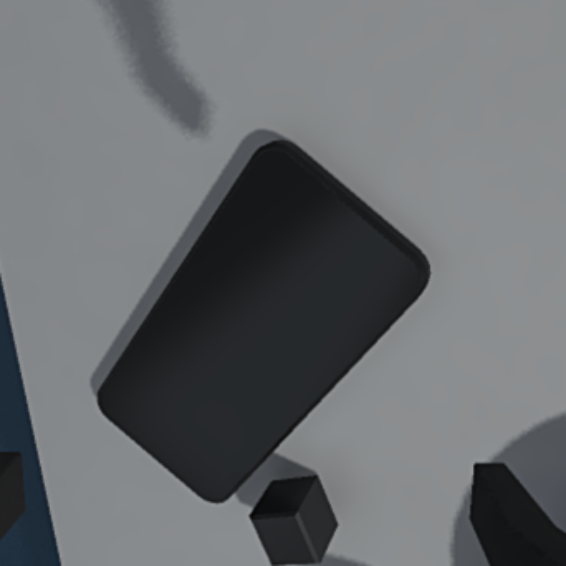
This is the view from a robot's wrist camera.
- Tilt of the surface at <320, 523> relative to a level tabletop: 90°
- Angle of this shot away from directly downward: 31°
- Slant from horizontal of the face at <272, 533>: 0°
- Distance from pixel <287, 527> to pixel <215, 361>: 3 in
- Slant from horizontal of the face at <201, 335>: 0°
